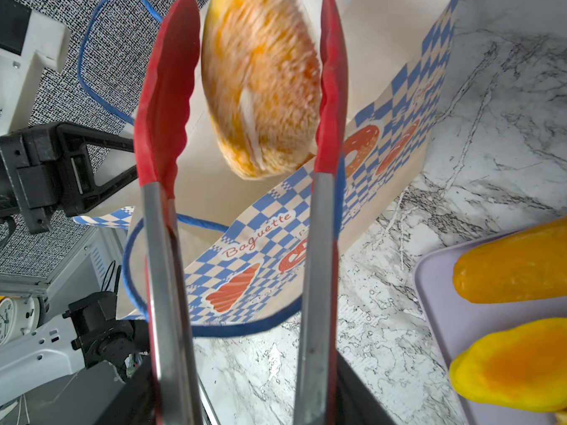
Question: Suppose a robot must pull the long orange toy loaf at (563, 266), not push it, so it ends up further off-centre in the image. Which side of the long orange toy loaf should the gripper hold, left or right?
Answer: right

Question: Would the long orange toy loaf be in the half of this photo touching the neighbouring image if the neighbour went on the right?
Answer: yes

